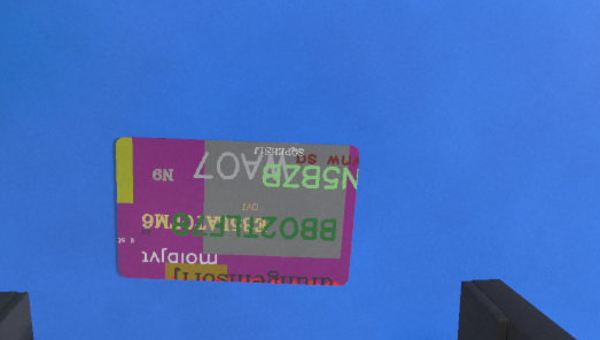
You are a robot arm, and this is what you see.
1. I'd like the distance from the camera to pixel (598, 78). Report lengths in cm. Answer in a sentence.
From the viewpoint of this photo, pixel (598, 78) is 19.7cm away.
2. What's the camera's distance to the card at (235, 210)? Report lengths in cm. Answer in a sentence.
Relative to the camera, the card at (235, 210) sits at a depth of 19.8cm.
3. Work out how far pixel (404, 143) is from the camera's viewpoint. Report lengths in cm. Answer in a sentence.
The camera sees pixel (404, 143) at a depth of 19.8cm.
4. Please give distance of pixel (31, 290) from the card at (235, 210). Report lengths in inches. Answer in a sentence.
As the crow flies, pixel (31, 290) to the card at (235, 210) is 3.3in.
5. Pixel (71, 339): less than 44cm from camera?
yes
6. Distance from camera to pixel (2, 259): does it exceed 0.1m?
yes
